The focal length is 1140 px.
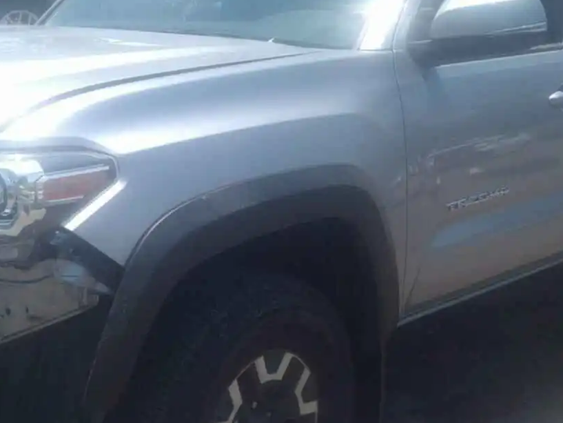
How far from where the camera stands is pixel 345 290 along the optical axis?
3.46m

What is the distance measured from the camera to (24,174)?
2553 mm

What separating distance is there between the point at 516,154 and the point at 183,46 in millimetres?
1234

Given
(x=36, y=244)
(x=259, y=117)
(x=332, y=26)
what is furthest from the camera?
(x=332, y=26)

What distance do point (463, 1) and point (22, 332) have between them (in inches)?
68.6

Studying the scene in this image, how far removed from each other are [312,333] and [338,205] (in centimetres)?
37

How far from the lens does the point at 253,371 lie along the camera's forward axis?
3.07 m

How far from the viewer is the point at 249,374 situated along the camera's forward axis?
3058 millimetres

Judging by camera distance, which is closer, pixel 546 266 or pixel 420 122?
pixel 420 122

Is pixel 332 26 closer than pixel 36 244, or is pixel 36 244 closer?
pixel 36 244

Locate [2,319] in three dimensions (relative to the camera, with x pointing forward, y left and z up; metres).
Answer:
(2.60, 0.65, -0.25)

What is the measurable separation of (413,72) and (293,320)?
94cm

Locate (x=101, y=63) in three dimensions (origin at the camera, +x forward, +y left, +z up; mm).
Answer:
(3186, 505, 415)

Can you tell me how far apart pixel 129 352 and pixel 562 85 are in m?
2.20

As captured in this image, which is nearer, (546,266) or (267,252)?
(267,252)

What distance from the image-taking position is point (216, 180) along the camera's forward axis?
2879mm

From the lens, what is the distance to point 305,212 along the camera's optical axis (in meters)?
3.12

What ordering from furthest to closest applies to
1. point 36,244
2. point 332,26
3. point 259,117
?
point 332,26 > point 259,117 > point 36,244

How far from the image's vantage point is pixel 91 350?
8.72 ft

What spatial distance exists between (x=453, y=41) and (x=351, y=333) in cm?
100

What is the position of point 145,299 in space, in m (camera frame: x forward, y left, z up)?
(2.70, 0.32, -0.21)

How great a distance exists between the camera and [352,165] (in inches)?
129

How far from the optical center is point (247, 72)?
124 inches
